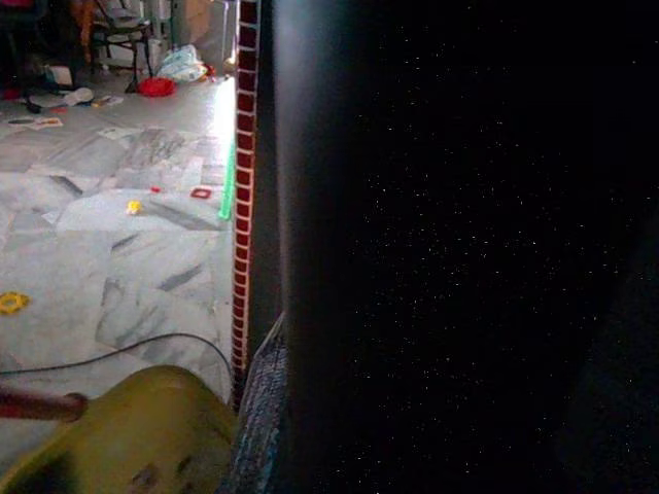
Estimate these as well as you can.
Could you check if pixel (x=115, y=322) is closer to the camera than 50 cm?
no

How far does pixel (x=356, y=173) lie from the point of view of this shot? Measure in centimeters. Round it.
roughly 8 cm

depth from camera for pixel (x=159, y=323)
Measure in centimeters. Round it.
roughly 108 cm

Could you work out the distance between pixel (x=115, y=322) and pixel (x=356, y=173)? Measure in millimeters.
roughly 1161 mm

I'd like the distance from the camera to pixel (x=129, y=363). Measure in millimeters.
roughly 976 mm

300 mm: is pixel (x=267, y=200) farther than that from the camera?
yes

